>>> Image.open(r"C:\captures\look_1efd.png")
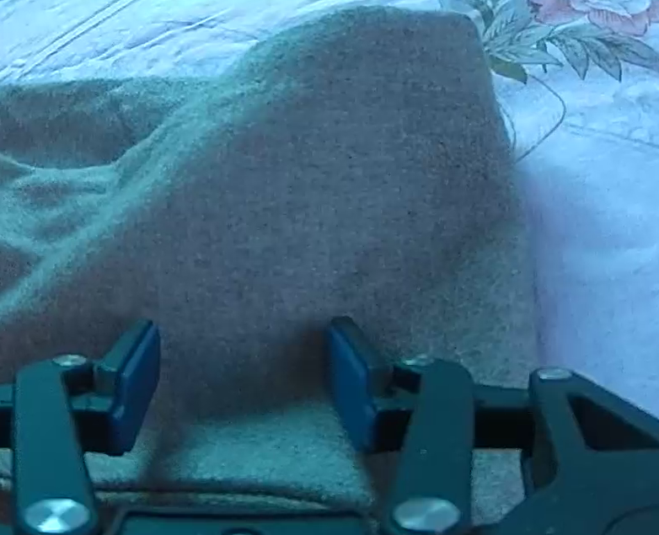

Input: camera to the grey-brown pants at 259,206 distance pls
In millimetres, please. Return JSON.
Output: {"result_mm": 143}
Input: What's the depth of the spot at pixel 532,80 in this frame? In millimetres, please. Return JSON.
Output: {"result_mm": 219}
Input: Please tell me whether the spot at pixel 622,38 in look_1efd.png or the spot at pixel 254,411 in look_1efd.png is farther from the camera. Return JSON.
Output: {"result": "spot at pixel 622,38 in look_1efd.png"}
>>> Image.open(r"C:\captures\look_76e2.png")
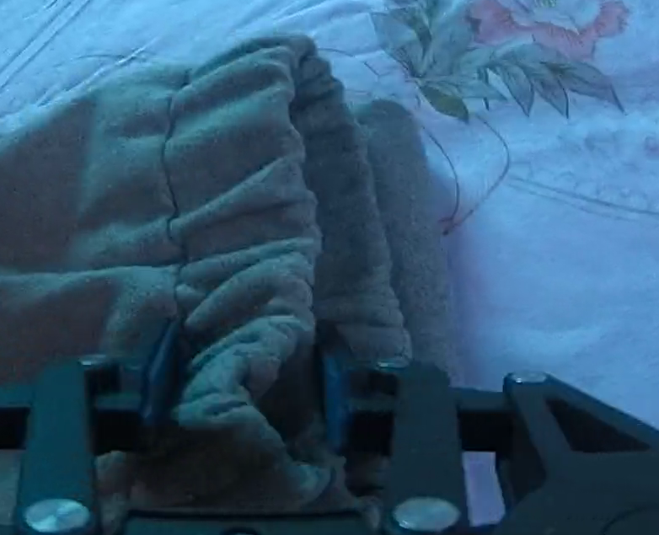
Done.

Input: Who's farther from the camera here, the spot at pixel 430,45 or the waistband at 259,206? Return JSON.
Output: {"result": "spot at pixel 430,45"}
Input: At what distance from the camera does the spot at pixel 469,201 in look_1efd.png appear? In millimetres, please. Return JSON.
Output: {"result_mm": 149}
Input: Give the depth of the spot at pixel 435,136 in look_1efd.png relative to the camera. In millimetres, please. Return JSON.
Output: {"result_mm": 150}
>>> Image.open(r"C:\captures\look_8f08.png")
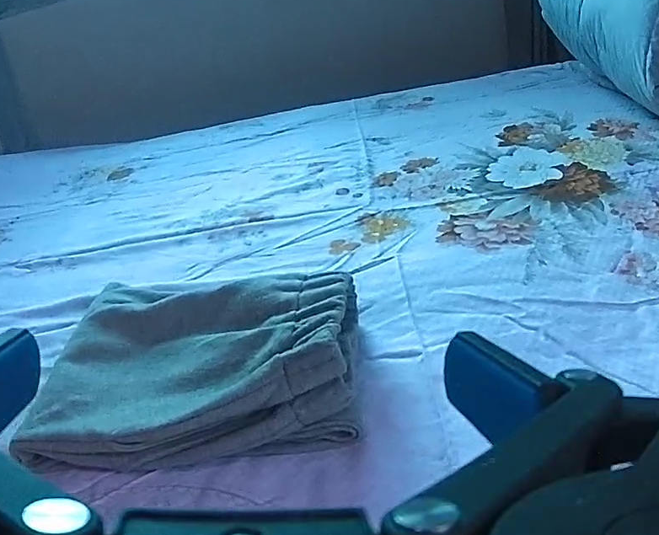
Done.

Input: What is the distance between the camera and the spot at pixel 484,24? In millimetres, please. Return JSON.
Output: {"result_mm": 1719}
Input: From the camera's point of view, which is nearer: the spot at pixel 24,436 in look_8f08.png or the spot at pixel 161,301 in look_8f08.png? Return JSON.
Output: {"result": "spot at pixel 24,436 in look_8f08.png"}
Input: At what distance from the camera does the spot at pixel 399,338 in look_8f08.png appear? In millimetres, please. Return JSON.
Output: {"result_mm": 583}
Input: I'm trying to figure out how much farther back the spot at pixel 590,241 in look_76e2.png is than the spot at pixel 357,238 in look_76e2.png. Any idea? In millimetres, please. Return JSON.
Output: {"result_mm": 34}
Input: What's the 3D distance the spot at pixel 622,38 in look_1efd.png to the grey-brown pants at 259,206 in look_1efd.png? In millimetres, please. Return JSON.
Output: {"result_mm": 169}
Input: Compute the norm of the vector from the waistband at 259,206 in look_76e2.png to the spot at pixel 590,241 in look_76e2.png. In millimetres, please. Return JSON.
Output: {"result_mm": 105}
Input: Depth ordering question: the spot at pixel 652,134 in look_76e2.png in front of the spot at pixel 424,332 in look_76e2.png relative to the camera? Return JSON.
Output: {"result": false}
